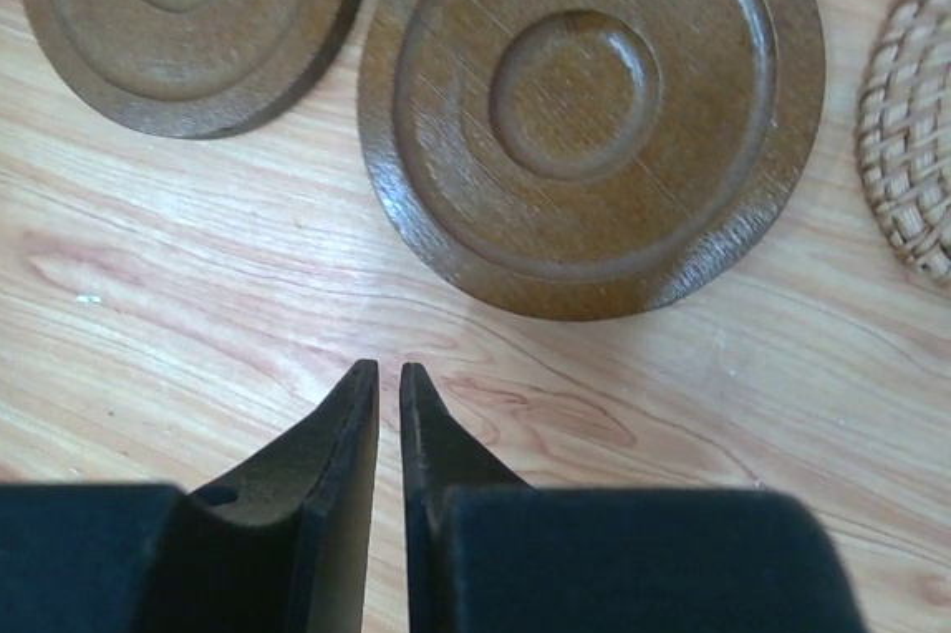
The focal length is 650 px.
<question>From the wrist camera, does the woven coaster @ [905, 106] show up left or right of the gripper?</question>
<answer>right</answer>
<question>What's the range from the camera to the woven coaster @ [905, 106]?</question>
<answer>about 0.141 m</answer>
